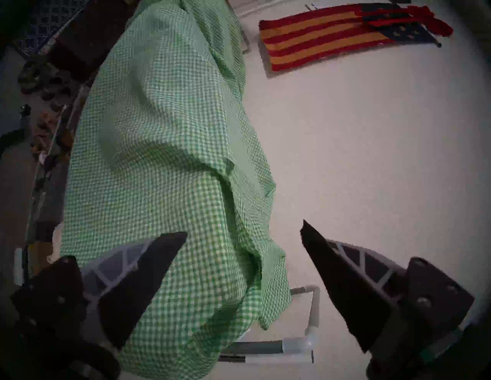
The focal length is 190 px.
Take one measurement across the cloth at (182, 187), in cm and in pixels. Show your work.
Actual size ≈ 40.5 cm
Opposite edges: (65, 203), (271, 175)
Apparent size = √((271 - 65)² + (203 - 175)²) = 208 px
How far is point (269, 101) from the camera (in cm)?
64.0
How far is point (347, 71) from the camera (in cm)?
57.2
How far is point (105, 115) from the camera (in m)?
0.284
